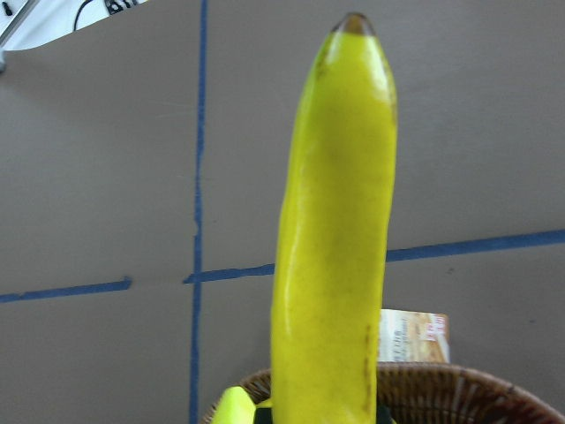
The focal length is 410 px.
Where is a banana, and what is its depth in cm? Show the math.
Location: (340, 180)
Edges: (281, 215), (388, 224)
Size in pixels = sqrt((388 - 281)^2 + (224 - 215)^2) = 107 px
Real size ≈ 3.0 cm
Distance from the camera = focal length * real size / size in pixels = 410 * 3.0 / 107 = 11.5 cm
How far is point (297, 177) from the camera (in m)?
0.113
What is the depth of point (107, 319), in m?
0.453
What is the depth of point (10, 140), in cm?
61.6
